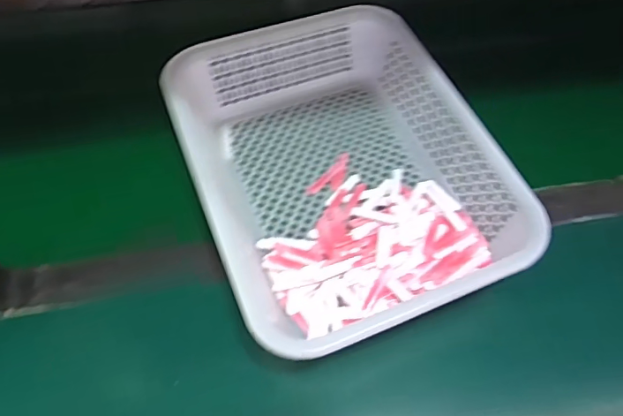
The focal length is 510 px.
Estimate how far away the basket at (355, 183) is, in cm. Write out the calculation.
Edge pixels: (297, 19), (410, 320)
Actual span: about 32.0 cm
Span in pixels = sqrt((410 - 297)^2 + (320 - 19)^2) = 322 px
Depth = focal length * actual span / span in pixels = 510 * 32.0 / 322 = 50.7 cm
